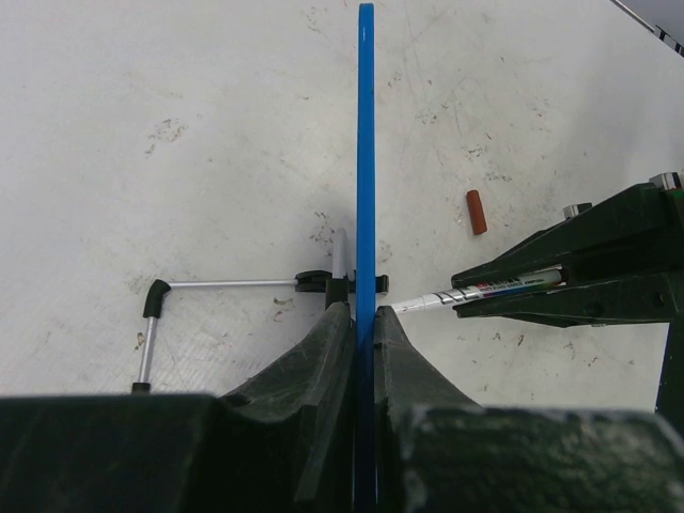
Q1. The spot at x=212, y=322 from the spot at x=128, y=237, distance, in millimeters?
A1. ~82 millimeters

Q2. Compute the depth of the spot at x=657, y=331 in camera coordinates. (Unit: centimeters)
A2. ~43.7 centimeters

